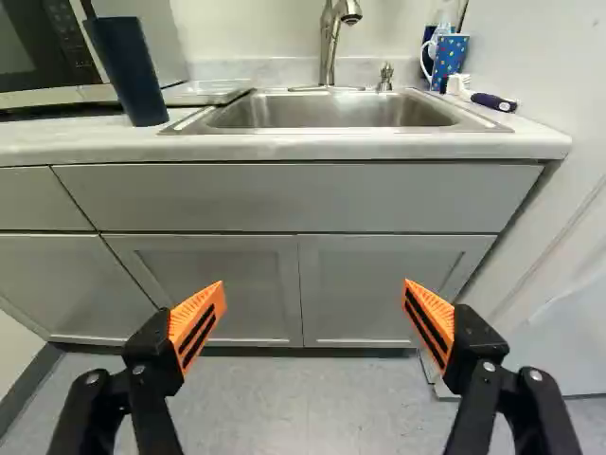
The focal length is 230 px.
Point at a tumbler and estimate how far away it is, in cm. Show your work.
Location: (129, 73)
Opposite edges: (107, 76), (152, 62)
Size in pixels = sqrt((152 - 107)^2 + (76 - 62)^2) = 47 px
Real size: about 8.2 cm
Distance from the camera = focal length * real size / size in pixels = 230 * 8.2 / 47 = 40.1 cm
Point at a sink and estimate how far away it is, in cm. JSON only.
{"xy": [332, 114], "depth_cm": 76.0}
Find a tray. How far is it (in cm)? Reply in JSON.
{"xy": [209, 97], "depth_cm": 59.0}
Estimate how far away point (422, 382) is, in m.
0.824
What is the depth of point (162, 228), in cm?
49.5
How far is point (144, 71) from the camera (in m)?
0.403
